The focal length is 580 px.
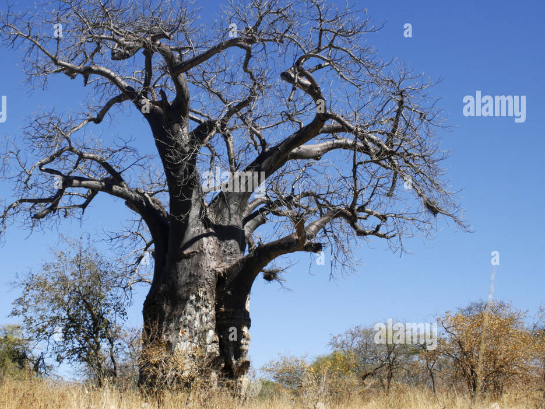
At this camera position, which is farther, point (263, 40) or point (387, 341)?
point (387, 341)

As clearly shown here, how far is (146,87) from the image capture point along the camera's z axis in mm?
9647

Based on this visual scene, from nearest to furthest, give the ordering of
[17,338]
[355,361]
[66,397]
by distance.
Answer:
[66,397] → [17,338] → [355,361]

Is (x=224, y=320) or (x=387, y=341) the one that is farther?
(x=387, y=341)

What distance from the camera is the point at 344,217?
29.5 ft

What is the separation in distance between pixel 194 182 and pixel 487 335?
5240mm

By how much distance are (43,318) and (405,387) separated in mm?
7428

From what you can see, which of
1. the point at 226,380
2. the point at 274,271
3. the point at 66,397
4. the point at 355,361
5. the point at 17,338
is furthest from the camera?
the point at 355,361

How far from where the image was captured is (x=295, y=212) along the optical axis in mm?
8408

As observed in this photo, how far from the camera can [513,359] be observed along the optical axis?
31.1 ft

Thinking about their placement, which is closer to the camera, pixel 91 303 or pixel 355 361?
pixel 91 303

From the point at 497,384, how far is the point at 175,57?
7293 mm

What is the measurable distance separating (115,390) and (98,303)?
535cm

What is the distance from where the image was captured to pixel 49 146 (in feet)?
30.2

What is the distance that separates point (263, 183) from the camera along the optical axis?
924 cm

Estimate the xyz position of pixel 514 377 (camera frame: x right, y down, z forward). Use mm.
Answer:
(3898, 2792, 9541)

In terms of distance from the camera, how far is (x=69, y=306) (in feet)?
36.7

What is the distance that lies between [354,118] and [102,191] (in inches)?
169

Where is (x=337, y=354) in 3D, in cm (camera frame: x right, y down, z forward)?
(201, 467, 1809)

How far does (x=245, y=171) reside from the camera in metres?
9.18

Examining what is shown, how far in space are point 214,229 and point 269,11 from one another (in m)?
3.39

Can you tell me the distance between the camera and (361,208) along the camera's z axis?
878 centimetres

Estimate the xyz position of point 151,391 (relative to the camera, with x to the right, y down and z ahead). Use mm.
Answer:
(-1625, 2512, 7638)
